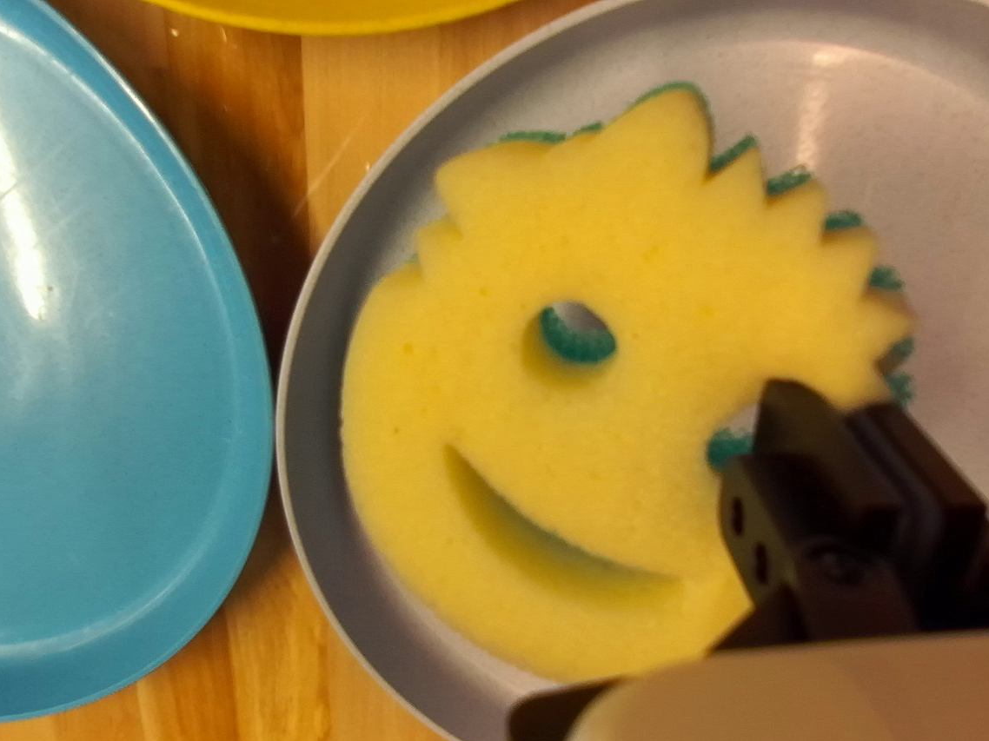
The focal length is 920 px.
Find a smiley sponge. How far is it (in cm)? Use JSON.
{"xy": [632, 281], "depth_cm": 14.6}
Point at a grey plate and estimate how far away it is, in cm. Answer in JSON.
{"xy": [973, 131], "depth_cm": 22.8}
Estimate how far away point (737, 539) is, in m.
0.145
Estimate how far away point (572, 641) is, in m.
0.170
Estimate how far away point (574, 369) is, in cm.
15.9
